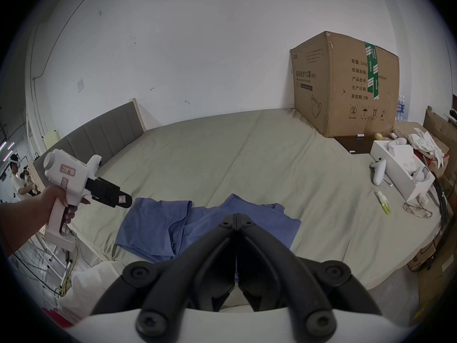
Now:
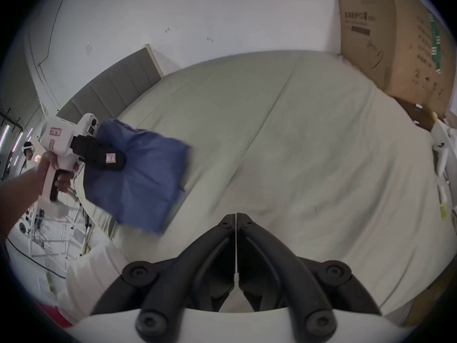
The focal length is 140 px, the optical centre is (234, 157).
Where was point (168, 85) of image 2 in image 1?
[151, 141]
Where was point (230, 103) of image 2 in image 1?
[202, 163]
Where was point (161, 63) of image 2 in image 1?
[145, 118]
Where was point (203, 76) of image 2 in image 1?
[181, 137]
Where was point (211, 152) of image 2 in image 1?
[190, 197]
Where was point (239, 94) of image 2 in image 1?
[208, 156]
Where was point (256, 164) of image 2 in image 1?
[218, 202]
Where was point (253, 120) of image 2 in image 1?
[216, 175]
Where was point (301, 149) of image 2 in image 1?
[245, 191]
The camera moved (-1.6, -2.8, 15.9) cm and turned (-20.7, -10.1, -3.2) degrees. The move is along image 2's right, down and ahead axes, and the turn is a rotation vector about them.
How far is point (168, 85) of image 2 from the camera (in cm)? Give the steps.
Same point in image 1: (151, 141)
Lens distortion: too large to triangulate
Estimated depth ≈ 74.4 cm
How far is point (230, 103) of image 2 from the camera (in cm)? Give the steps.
Same point in image 1: (202, 163)
Lens distortion: small
With the camera's turn undone = (202, 163) rotated by (20.7, 10.1, 3.2) degrees = (228, 110)
Disparity in y = 110 − 103 = 7 px, too small to triangulate
Estimated depth ≈ 36.5 cm
